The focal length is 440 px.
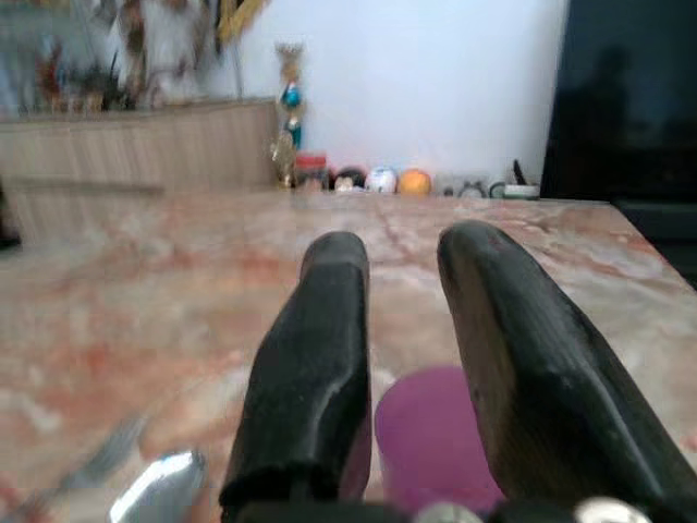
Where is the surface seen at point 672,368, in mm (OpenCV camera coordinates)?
(250, 85, 334)

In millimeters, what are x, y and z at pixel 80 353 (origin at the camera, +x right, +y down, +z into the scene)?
(-241, 85, 393)

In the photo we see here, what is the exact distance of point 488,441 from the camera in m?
0.074

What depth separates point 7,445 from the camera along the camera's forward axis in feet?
0.959

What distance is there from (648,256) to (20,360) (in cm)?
68.5

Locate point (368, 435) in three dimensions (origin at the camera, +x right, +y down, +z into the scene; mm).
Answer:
(3, 27, 67)

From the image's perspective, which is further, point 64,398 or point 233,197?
point 233,197

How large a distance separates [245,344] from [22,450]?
6.57 inches

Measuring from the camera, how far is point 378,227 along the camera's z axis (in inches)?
27.06

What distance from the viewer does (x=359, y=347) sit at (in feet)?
0.212

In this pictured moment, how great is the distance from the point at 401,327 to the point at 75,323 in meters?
0.330

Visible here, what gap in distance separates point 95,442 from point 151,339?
128 mm

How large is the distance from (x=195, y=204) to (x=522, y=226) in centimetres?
61.1

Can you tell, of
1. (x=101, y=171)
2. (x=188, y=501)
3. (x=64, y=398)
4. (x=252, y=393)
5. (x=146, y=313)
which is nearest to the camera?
(x=252, y=393)

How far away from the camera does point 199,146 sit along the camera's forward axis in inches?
44.86

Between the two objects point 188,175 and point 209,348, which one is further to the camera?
point 188,175

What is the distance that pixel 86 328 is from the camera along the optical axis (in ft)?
1.423

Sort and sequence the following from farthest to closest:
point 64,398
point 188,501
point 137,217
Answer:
point 137,217, point 64,398, point 188,501

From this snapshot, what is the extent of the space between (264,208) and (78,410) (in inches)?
22.02

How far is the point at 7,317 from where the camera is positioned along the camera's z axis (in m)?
0.468

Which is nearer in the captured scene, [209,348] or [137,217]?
[209,348]

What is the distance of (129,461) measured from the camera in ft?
0.890

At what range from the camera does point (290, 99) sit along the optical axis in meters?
1.433
